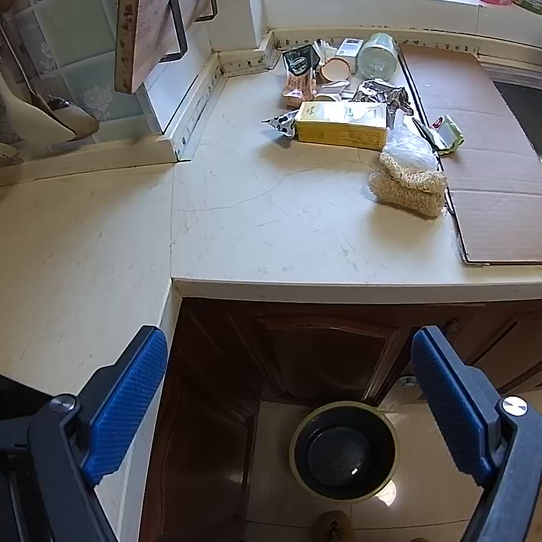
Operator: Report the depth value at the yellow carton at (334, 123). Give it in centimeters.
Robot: 42.8cm.
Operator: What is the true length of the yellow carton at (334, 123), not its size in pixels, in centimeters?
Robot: 11.2cm.
